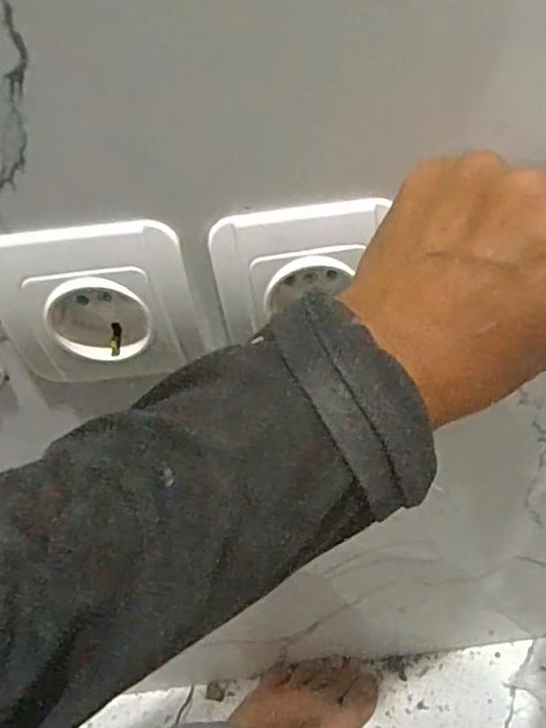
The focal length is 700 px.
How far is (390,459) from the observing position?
0.795ft

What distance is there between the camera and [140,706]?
658 millimetres

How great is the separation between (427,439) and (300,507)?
2.05 inches

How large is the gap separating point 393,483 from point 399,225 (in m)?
0.092

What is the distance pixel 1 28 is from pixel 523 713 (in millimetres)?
642

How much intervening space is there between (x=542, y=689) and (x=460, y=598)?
11.8 cm

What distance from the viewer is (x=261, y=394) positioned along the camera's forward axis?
0.789ft

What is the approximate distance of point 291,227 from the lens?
0.285 meters

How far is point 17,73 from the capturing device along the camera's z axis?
0.247 m

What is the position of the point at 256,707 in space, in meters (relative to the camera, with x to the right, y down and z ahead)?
(-0.015, 0.319, 0.608)

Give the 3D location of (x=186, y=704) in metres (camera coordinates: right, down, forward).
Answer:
(-0.082, 0.330, 0.642)

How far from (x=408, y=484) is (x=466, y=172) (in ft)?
0.363

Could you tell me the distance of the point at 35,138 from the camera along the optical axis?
0.263 meters

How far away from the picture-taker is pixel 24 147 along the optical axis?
0.265 metres

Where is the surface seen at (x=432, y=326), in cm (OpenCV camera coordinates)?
(5.4, -1.1, 23.3)

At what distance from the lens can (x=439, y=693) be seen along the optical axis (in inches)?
24.45

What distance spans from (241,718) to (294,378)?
1.591 feet

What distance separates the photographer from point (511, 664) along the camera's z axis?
0.633 meters
